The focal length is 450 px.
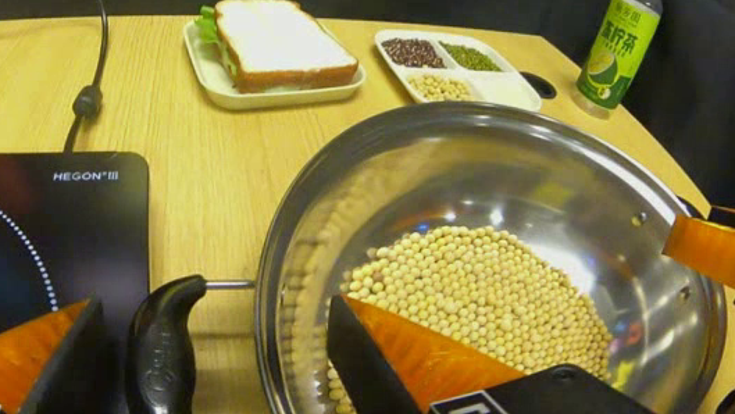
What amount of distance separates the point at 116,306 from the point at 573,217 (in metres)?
0.26

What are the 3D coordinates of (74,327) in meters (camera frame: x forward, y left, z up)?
(0.112, 0.085, -0.048)

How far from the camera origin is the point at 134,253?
16.4 centimetres

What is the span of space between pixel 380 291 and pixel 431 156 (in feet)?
0.28

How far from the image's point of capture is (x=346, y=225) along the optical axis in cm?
21.5

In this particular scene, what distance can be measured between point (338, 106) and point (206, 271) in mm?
189

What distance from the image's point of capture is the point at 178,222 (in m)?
0.23

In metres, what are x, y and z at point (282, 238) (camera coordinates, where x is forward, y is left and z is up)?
(0.154, 0.029, -0.013)

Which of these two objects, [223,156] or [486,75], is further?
[486,75]

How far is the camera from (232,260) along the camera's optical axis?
22.2cm

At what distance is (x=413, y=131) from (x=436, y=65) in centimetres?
19.2

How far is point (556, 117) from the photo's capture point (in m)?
0.40

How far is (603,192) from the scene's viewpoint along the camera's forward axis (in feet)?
0.84

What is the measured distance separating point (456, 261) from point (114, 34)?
39.1 centimetres

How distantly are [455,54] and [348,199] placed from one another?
27.2 centimetres

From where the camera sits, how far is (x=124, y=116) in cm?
27.5

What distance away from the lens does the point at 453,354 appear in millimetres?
126

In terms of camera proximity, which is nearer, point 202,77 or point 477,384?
point 477,384

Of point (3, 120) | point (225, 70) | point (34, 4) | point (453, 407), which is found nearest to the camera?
point (453, 407)

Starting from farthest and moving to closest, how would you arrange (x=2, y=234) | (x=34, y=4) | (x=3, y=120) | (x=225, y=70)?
(x=34, y=4) > (x=225, y=70) > (x=3, y=120) > (x=2, y=234)

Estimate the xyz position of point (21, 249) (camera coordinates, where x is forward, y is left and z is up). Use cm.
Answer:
(14.0, 13.5, -2.7)

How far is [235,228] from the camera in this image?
23.7 cm

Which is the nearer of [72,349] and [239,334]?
[72,349]
